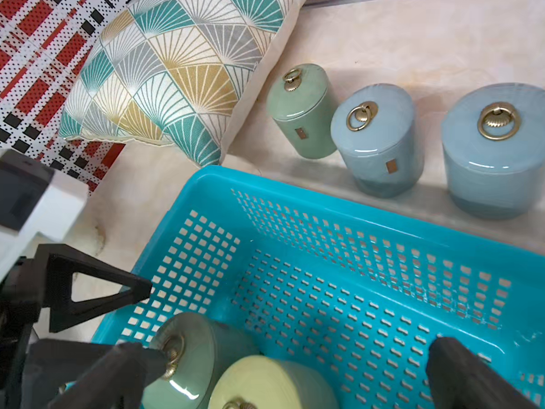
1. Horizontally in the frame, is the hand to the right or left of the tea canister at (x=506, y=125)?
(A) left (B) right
(A)
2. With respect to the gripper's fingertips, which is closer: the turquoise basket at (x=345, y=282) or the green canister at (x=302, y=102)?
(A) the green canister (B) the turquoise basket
(B)
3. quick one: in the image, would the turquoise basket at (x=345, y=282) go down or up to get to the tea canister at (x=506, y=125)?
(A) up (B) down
(A)
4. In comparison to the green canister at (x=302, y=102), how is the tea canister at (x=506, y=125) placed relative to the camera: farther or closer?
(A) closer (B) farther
(A)
